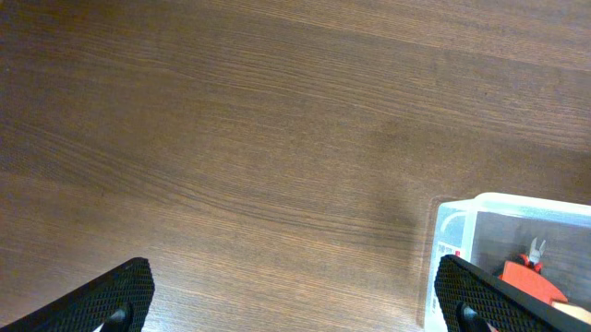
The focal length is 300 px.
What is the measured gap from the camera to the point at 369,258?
37.2cm

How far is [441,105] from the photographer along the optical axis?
1.281ft

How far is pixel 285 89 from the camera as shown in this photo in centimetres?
39.9

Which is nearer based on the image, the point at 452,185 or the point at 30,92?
the point at 452,185

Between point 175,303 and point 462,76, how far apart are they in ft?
1.55

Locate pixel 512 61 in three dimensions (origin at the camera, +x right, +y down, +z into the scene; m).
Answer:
(0.286, -0.140, 0.394)

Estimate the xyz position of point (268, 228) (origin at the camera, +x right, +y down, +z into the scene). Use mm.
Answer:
(-36, 78, 380)

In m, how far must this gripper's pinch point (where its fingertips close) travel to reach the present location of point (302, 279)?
0.30

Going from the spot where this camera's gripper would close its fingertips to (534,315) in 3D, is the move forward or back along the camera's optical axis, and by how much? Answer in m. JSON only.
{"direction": "back", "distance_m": 0.036}

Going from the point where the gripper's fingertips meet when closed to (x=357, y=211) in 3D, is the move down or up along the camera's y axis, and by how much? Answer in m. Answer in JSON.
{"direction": "down", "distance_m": 0.023}

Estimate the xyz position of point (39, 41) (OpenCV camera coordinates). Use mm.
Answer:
(-363, -176, 419)

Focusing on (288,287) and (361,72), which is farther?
(361,72)

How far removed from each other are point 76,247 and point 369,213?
38.1 centimetres

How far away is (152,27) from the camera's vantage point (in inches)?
16.38

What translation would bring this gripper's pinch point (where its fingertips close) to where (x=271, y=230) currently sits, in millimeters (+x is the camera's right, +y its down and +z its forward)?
(-30, 47, 284)

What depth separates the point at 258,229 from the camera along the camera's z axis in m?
0.38

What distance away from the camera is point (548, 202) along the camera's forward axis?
10.80 inches

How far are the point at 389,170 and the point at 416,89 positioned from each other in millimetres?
113

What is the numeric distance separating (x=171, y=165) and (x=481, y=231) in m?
0.40

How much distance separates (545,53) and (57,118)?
0.66 metres

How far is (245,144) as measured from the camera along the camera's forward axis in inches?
15.46

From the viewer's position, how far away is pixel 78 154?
39.9 cm

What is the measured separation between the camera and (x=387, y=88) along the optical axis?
39.5 cm

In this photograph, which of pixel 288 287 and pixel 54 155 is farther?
pixel 54 155

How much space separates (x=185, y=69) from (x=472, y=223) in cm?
38.9
